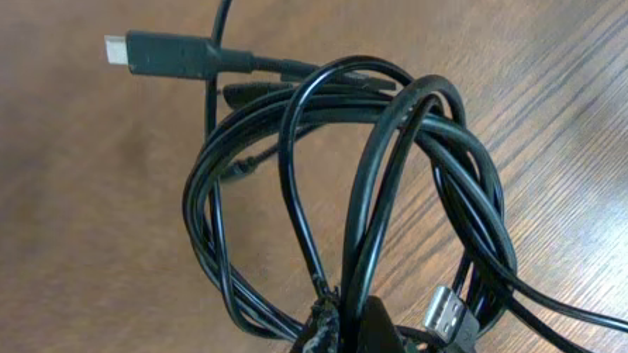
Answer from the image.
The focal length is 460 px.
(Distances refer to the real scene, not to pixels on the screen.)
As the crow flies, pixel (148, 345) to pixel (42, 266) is 2.6 inches.
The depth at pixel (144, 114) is 9.7 inches.
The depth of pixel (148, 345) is 9.6 inches.
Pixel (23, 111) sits 9.8 inches from the camera.
